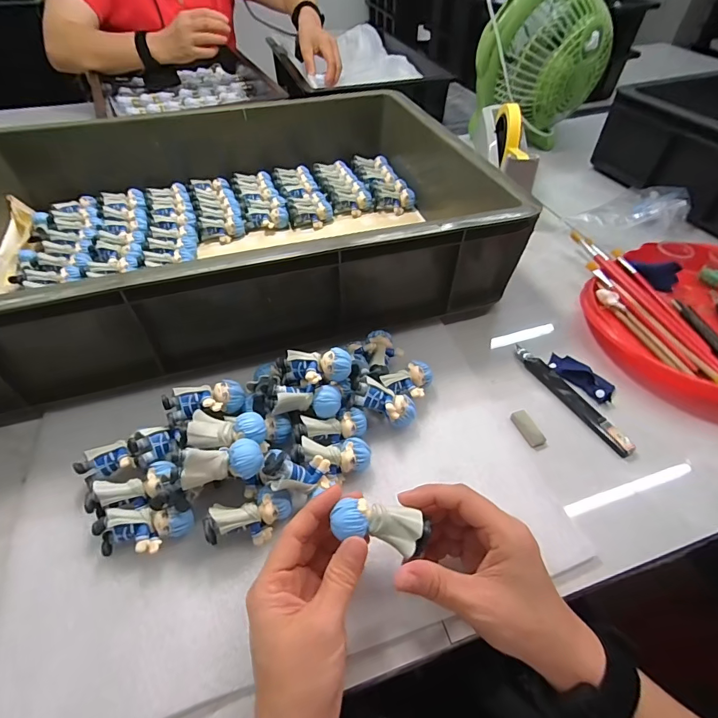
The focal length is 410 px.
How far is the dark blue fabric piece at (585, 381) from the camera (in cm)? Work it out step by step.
Endpoints: (550, 355), (612, 399)
Actual size ≈ 7.4 cm
Apparent size = √((612 − 550)² + (399 − 355)²) = 76 px
Distance = focal length × actual size ÷ apparent size = 410 × 7.4 ÷ 76 = 39.9 cm
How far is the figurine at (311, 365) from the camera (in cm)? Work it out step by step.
Endpoints: (278, 366), (352, 365)
Actual size ≈ 6.3 cm
Apparent size = √((352 − 278)² + (366 − 365)²) = 74 px
Distance = focal length × actual size ÷ apparent size = 410 × 6.3 ÷ 74 = 34.9 cm
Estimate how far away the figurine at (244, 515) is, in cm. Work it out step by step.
Endpoints: (204, 535), (293, 507)
Actual size ≈ 6.9 cm
Apparent size = √((293 − 204)² + (535 − 507)²) = 93 px
Distance = focal length × actual size ÷ apparent size = 410 × 6.9 ÷ 93 = 30.4 cm
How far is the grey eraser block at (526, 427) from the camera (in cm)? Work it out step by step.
Endpoints: (515, 411), (541, 447)
Actual size ≈ 4.0 cm
Apparent size = √((541 − 515)² + (447 − 411)²) = 44 px
Distance = focal length × actual size ÷ apparent size = 410 × 4.0 ÷ 44 = 37.3 cm
